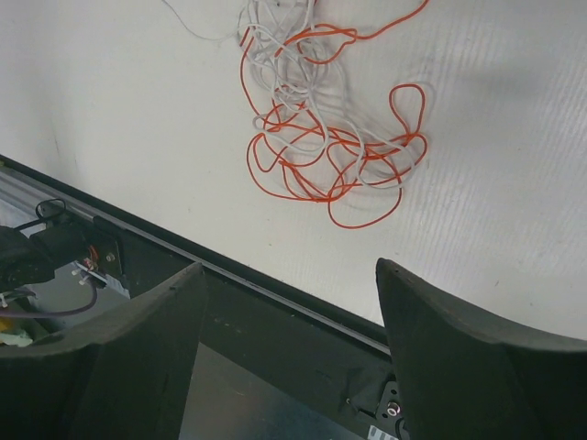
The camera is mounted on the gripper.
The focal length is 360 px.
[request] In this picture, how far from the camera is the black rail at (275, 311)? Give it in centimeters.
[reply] approximately 41.4 cm
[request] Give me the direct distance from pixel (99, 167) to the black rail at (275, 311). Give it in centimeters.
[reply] approximately 31.4 cm
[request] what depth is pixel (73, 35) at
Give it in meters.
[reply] approximately 0.413 m
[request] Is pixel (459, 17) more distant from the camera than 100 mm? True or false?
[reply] true
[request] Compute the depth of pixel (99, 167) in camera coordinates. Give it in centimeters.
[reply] approximately 49.0 cm
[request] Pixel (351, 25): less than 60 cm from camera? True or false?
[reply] true
